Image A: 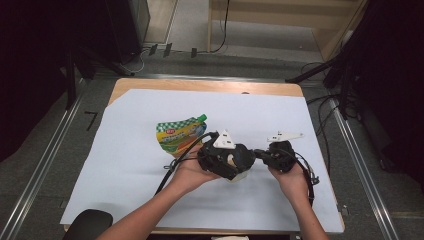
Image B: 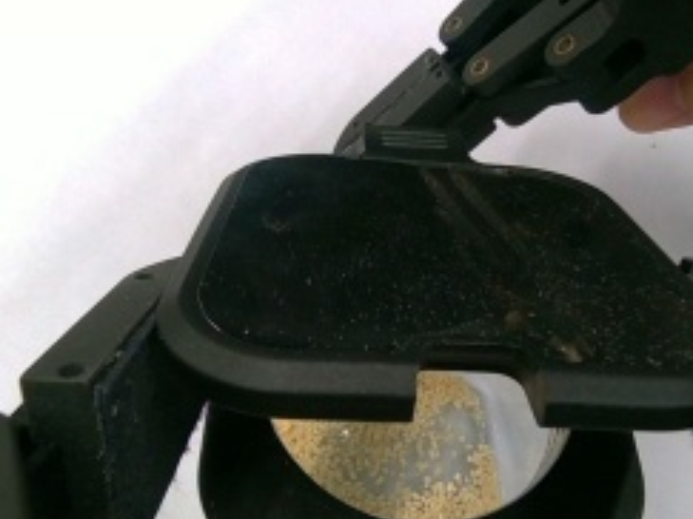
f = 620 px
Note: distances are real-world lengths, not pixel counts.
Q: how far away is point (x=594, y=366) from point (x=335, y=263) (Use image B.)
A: The actual distance between point (x=335, y=263) and point (x=594, y=366) is close to 36 millimetres.
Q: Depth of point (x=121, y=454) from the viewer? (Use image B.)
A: Seen from the camera, point (x=121, y=454) lies at a depth of 73 millimetres.
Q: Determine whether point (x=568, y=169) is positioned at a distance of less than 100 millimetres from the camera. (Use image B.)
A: No.
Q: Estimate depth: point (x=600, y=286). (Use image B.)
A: Looking through the camera, point (x=600, y=286) is about 84 millimetres away.
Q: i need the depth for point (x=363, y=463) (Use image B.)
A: From where the picture was taken, point (x=363, y=463) is about 92 millimetres away.
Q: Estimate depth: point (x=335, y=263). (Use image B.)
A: From the lens, point (x=335, y=263) is about 85 millimetres away.
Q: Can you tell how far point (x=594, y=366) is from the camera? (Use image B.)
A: The distance between the lens and point (x=594, y=366) is 71 millimetres.
